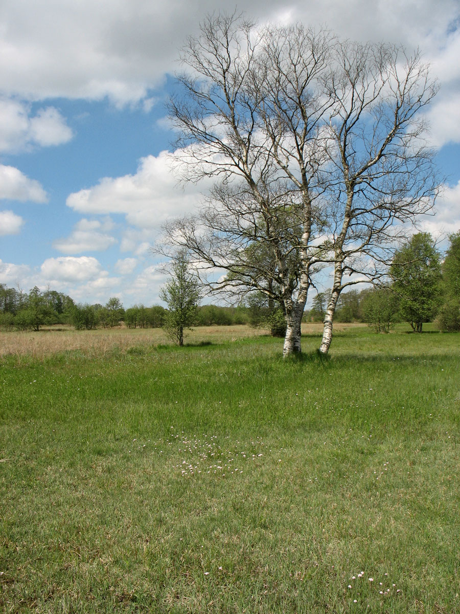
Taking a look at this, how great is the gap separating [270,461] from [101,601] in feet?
10.3

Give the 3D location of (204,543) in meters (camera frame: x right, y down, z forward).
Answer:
(-0.24, 2.21, 3.41)

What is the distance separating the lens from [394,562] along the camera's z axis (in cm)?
311

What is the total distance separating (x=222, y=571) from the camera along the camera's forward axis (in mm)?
3035

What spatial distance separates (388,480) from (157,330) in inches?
2210

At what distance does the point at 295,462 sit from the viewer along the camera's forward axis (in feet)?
17.6

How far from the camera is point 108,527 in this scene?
3.71 metres

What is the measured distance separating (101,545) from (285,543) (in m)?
1.72

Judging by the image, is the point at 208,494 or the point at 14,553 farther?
the point at 208,494

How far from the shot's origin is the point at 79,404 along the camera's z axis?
858cm

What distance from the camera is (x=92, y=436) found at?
664 cm

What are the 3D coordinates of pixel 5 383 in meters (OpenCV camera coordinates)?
(-6.96, 2.37, 11.27)

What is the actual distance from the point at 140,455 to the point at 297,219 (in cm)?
1049

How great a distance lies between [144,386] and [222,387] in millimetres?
2253

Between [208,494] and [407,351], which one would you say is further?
[407,351]

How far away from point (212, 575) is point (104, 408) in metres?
6.09

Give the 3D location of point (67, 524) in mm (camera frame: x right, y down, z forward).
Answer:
(-1664, 2230, 3729)

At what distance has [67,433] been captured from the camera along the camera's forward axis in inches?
266

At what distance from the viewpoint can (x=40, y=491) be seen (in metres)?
4.54

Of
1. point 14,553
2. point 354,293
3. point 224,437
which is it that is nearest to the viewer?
point 14,553

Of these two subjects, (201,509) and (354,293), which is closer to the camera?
(201,509)

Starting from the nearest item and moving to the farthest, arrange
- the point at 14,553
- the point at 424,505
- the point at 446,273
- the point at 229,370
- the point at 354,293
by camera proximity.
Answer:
the point at 14,553 < the point at 424,505 < the point at 229,370 < the point at 446,273 < the point at 354,293

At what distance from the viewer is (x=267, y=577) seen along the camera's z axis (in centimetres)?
294
